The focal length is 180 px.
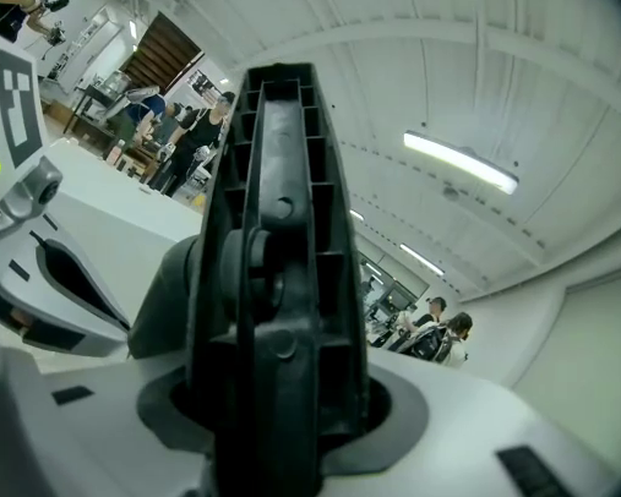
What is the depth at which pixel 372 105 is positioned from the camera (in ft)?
6.410

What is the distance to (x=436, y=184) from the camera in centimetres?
226.9

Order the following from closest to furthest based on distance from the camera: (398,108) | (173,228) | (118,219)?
(118,219) < (173,228) < (398,108)

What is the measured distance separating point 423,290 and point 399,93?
181.19 inches

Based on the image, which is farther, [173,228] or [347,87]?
[347,87]

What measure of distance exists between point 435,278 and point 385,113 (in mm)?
4424

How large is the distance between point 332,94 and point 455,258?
387.4 centimetres

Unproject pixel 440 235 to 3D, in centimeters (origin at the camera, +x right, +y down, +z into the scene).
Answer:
(260.7, -25.0, 339.3)

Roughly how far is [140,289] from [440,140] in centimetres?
301.3

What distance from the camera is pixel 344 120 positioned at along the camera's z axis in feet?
8.476

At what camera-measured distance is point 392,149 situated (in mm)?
2467

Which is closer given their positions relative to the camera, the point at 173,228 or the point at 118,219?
the point at 118,219

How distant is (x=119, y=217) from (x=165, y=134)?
12.114 feet

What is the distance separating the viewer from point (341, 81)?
1.876 metres

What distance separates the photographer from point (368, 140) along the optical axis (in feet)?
8.674

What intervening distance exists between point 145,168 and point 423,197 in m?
5.088

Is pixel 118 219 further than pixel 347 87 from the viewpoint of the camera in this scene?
No

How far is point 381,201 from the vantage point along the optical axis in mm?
4181

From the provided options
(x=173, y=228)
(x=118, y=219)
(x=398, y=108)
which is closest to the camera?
(x=118, y=219)

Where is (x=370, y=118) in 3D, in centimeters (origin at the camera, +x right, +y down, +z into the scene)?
(85.6, -175.0, 218.3)

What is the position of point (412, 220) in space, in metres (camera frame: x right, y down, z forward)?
(2.221, -0.590, 3.833)

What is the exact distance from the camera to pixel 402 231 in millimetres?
4546

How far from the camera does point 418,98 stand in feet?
4.767
